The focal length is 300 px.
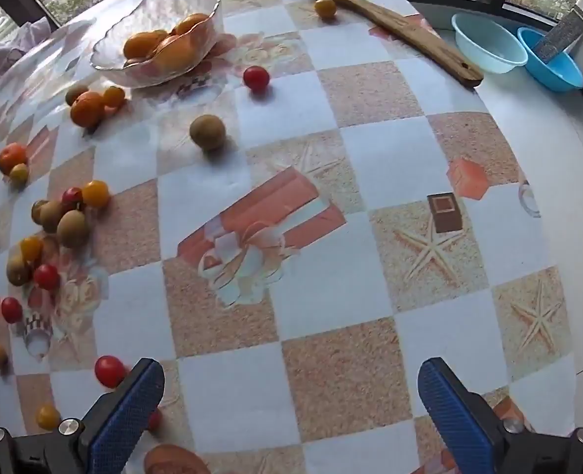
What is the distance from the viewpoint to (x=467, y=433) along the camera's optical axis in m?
0.06

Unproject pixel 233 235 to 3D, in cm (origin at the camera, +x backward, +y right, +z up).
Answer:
(-18.5, -3.5, 0.1)

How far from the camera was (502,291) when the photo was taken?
15.3 centimetres

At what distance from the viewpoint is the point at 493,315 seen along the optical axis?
0.15m

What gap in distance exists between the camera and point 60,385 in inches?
6.60

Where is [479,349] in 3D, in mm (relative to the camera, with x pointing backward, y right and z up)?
(-146, 112, -63)

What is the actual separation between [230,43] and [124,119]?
4.71 inches

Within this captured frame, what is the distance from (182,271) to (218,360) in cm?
5.9

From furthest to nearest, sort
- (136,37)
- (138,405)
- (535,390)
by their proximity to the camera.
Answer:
(136,37), (535,390), (138,405)

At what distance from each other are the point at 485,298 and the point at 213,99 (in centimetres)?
24.0

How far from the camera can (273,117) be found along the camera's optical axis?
0.21 meters

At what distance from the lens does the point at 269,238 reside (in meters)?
0.18

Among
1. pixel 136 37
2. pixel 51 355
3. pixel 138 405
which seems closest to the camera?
pixel 138 405

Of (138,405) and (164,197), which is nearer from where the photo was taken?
(138,405)

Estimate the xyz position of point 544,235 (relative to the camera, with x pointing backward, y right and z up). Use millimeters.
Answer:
(-158, 176, 8)

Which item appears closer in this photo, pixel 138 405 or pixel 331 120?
pixel 138 405

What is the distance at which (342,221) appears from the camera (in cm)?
18.0

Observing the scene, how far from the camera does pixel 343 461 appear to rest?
0.14 m

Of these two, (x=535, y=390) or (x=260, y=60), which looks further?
(x=260, y=60)

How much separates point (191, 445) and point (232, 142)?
204mm

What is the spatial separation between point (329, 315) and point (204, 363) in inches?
3.14

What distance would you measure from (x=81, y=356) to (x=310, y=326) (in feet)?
0.56

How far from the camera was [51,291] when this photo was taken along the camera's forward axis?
0.627 feet
